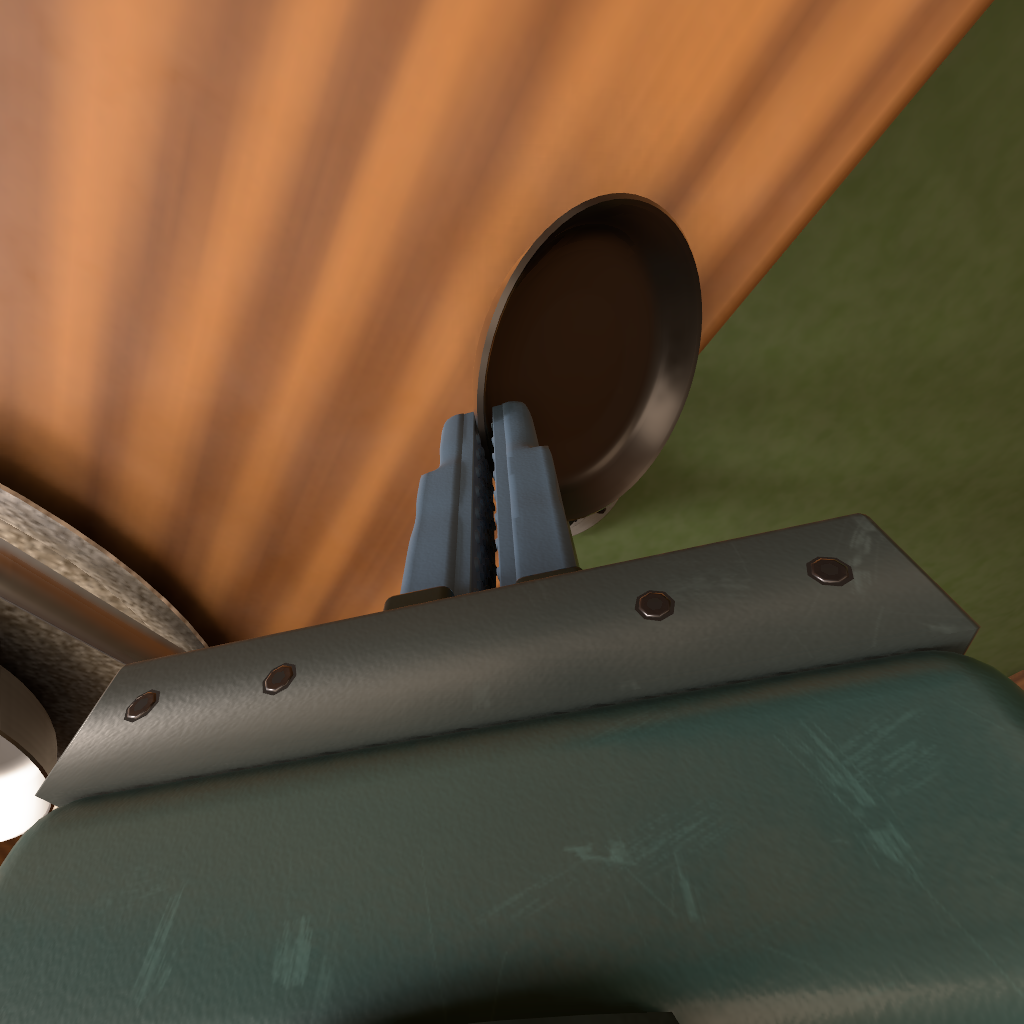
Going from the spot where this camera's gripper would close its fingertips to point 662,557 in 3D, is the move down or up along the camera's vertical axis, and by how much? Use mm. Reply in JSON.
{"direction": "down", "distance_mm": 30}

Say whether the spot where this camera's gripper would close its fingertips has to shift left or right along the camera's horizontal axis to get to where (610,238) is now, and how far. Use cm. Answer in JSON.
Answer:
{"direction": "right", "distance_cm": 3.7}

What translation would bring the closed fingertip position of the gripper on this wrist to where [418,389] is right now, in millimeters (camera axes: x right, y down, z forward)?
(-35, -30, 60)

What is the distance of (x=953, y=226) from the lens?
0.858m

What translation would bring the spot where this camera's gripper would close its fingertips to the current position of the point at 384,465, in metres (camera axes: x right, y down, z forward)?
(-0.055, 0.001, 0.083)

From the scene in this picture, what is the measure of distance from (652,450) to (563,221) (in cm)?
9.8

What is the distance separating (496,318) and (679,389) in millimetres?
99

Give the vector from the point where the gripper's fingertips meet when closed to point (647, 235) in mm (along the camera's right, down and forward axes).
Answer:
(49, -64, 3)

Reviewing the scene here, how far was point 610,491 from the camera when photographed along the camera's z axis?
192mm

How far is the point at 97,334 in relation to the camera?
190 millimetres

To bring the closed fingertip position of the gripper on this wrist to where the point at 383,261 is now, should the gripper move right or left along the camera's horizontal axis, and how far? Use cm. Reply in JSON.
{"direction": "left", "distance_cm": 4.2}

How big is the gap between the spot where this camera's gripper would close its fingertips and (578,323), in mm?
51

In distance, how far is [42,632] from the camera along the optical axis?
284mm

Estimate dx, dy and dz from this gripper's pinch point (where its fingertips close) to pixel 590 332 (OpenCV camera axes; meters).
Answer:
(0.034, -0.039, 0.018)

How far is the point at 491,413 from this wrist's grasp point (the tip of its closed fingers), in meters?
0.008

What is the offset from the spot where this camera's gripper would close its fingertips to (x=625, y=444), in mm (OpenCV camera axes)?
(53, -4, 48)

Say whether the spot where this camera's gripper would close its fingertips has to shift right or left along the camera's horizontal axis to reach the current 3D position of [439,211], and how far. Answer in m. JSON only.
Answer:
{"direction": "left", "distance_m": 0.019}

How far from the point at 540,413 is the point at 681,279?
0.223 feet

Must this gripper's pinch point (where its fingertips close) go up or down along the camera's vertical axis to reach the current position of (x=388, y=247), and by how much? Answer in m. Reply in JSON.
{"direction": "up", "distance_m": 0.073}

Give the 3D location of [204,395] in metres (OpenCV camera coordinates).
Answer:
(-0.132, -0.050, 0.207)
